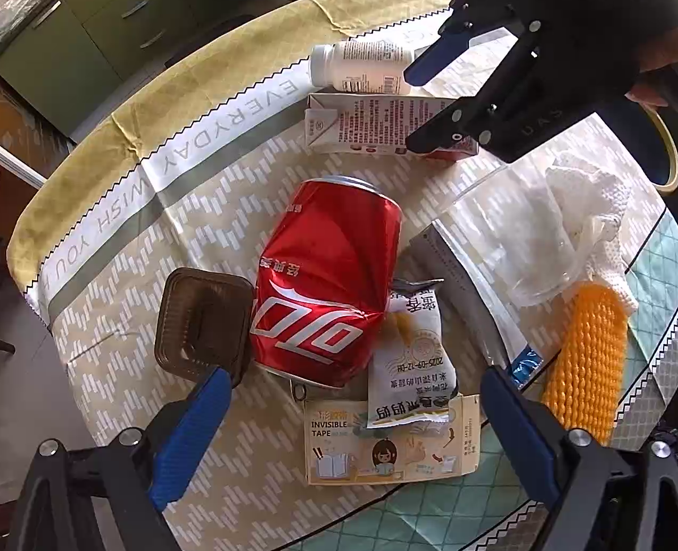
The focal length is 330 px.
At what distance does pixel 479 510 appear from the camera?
176 mm

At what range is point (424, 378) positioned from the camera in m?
0.17

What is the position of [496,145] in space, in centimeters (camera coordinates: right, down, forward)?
(6.5, -5.5, 11.8)

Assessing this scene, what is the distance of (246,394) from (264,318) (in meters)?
0.08

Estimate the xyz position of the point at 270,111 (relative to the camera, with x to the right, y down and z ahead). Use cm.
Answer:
(-6.1, -14.3, 25.8)

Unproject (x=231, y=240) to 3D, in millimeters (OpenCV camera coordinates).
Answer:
(-79, -26, 232)

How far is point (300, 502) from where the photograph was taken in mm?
187

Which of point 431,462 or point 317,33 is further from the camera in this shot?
point 317,33

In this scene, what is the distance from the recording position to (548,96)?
89 millimetres

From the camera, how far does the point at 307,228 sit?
0.17 meters

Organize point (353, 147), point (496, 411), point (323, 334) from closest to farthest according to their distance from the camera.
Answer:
point (496, 411)
point (323, 334)
point (353, 147)

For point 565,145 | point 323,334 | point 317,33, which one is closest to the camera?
point 323,334

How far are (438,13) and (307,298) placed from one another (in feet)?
1.21

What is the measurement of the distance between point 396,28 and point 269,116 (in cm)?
18.0

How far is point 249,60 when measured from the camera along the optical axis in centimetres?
27.0

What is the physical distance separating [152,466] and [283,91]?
0.29m

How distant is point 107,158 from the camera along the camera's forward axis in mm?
253

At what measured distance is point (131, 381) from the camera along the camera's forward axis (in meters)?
0.21

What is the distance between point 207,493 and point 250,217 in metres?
0.21

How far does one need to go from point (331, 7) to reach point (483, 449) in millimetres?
437

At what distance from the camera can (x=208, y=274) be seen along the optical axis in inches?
7.75

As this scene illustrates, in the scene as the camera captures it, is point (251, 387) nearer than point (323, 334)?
No

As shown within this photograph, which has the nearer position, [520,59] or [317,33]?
[520,59]
